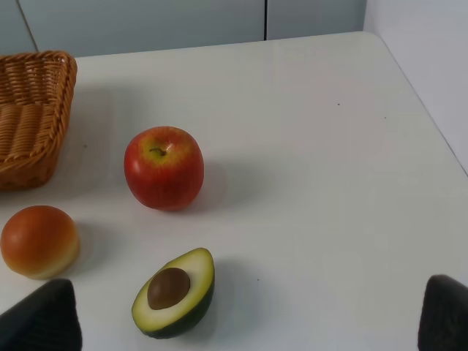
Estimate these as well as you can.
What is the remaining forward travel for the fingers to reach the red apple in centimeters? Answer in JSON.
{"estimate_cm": 28.9}
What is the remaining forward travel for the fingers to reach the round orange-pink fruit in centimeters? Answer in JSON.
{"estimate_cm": 23.8}
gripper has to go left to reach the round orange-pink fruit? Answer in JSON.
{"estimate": true}
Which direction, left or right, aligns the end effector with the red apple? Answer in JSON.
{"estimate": "left"}
